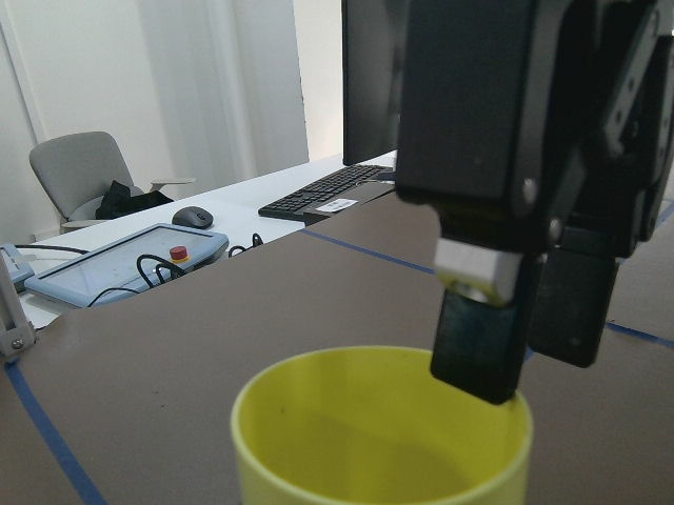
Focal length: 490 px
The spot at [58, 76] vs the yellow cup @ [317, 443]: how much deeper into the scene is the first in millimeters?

1956 mm.

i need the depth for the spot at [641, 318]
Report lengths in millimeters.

456 mm.

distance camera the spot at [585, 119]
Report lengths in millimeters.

115 mm.

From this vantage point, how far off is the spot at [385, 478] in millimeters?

153 mm.

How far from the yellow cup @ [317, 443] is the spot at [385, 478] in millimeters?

26 mm.

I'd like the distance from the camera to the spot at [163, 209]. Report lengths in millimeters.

1219 mm.

